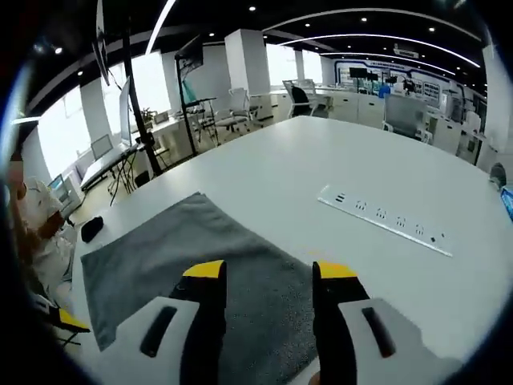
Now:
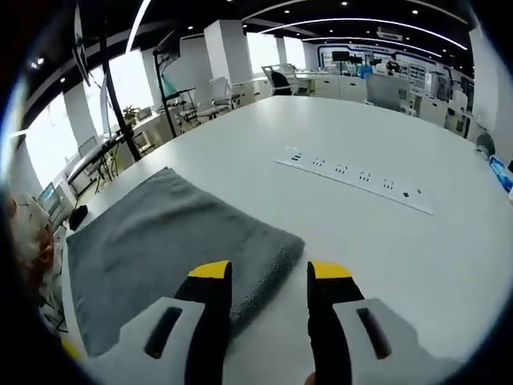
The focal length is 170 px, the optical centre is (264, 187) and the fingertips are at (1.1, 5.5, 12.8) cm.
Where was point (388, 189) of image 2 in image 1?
[419, 234]
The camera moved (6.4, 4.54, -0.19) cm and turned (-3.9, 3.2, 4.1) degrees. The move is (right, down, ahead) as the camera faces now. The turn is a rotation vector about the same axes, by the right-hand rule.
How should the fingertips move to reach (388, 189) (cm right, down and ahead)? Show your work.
Match in image 1: (419, 234)
Lens distortion: too large to triangulate
Estimated depth ≈ 20.3 cm
Right of the camera ≈ 18.4 cm
Down from the camera ≈ 0.3 cm
Offset = (right, down, depth) − fingertips = (18.4, 0.3, 20.3) − (1.1, 5.5, 12.8) = (17.3, -5.2, 7.5) cm
Between the fingers? no
